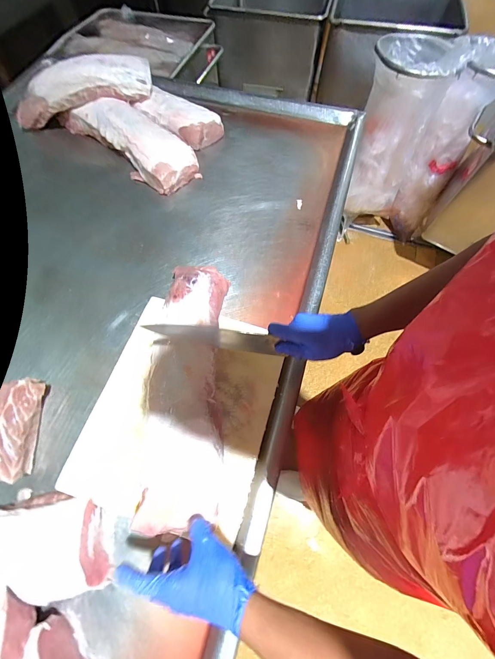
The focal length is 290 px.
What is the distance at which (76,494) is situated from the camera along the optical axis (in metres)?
0.473

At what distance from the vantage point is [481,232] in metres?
1.245

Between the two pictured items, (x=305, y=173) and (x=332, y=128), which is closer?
(x=305, y=173)

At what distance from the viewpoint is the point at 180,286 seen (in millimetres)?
564

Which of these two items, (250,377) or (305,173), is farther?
(305,173)

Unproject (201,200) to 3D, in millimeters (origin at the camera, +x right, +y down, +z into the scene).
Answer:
(-123, -348, 776)

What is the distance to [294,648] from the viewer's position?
27.0 centimetres

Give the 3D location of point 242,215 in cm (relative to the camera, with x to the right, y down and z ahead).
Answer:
(-1.2, -29.7, 75.4)

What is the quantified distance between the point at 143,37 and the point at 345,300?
5.926 feet

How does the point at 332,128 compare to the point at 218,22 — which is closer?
the point at 332,128

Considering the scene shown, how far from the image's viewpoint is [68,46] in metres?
1.550

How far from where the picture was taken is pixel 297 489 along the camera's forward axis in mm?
1170

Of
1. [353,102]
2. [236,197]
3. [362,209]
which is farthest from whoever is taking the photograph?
[353,102]

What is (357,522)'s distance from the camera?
0.403m

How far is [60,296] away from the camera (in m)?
0.668

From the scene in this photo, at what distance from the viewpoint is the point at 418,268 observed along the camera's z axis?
171.2 centimetres

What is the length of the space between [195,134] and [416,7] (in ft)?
5.498

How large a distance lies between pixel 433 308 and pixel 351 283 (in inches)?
60.82

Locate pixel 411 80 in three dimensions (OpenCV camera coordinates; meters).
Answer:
(0.612, -0.932, 1.079)

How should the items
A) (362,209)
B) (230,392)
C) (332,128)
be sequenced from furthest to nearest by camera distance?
(362,209) > (332,128) > (230,392)

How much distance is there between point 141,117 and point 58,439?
0.867m

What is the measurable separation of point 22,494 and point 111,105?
988mm

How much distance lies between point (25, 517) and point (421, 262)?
1.990 meters
